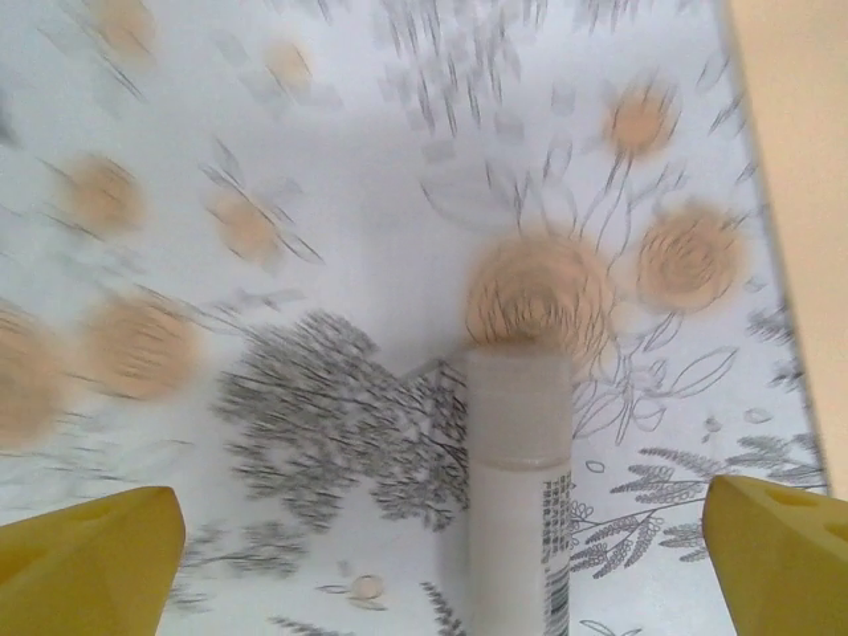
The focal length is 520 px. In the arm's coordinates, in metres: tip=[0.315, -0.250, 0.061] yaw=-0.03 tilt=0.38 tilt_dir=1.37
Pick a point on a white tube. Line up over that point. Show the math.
White tube: pixel (520, 490)
Going straight down, the gripper lands at: (425, 431)
Error right in the picture ~ 0.021 m
Error up in the picture ~ -0.009 m
Picture right, in the arm's axes = (cos(yaw), sin(yaw)) = (cos(-0.03), sin(-0.03)) = (1.000, -0.030)
Picture up, in the arm's axes = (-sin(yaw), cos(yaw)) = (0.030, 1.000)
Move = error right * picture right + error up * picture up = 0.021 * (1.000, -0.030) + (-0.009) * (0.030, 1.000) = (0.021, -0.010) m
Target = tip + move = (0.315, -0.250) + (0.021, -0.010) = (0.336, -0.260) m
Distance to move = sqrt(0.021**2 + (-0.010)**2) = 0.023 m
Lined up to begin with (within 0.02 m)? 0.023 >= 0.02, so no
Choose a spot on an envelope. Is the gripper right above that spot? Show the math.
Envelope: pixel (795, 186)
Going straight down, the gripper lands at: (425, 431)
Error right in the picture ~ 0.099 m
Error up in the picture ~ 0.065 m
Picture right, in the arm's axes = (cos(yaw), sin(yaw)) = (cos(-0.03), sin(-0.03)) = (1.000, -0.030)
Picture up, in the arm's axes = (-sin(yaw), cos(yaw)) = (0.030, 1.000)
Move = error right * picture right + error up * picture up = 0.099 * (1.000, -0.030) + 0.065 * (0.030, 1.000) = (0.101, 0.062) m
Target = tip + move = (0.315, -0.250) + (0.101, 0.062) = (0.416, -0.188) m
Distance to move = sqrt(0.101**2 + 0.062**2) = 0.119 m
Lined up (within 0.02 m)? 0.119 >= 0.02, so no
